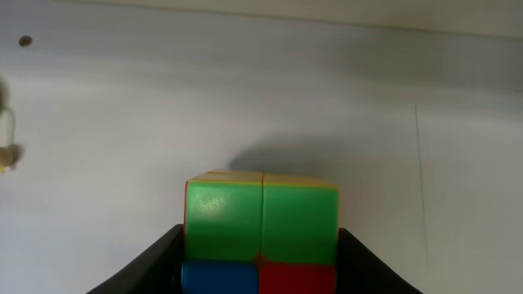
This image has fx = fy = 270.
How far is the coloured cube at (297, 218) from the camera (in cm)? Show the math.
Real size ≈ 2.4 cm
Edge pixels: (263, 217), (336, 221)
Apparent size = √((336 − 263)² + (221 − 217)²) = 73 px
Distance = focal length × real size / apparent size = 270 × 2.4 / 73 = 8.9 cm
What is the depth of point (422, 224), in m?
0.171
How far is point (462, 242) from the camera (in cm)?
16.8
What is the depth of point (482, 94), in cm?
19.6
